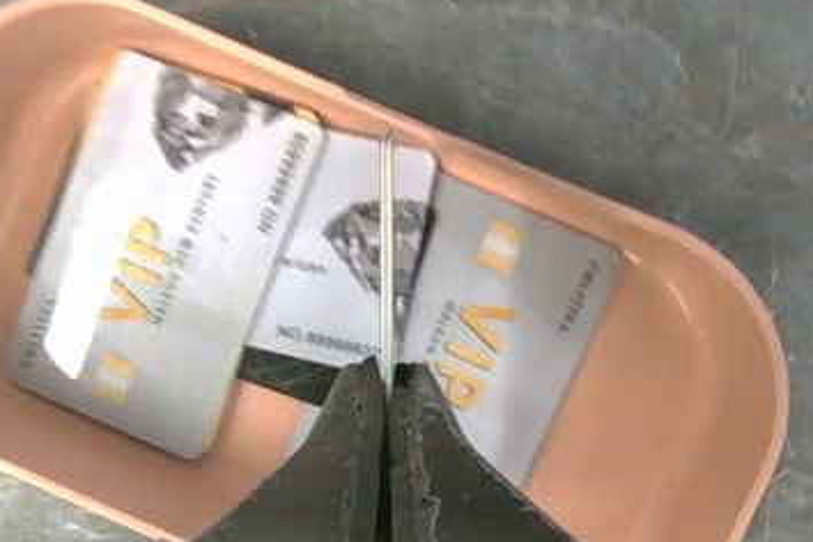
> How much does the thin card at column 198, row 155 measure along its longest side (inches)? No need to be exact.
3 in
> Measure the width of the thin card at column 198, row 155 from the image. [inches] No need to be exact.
2 in
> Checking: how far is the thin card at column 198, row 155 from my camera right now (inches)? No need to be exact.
9 in
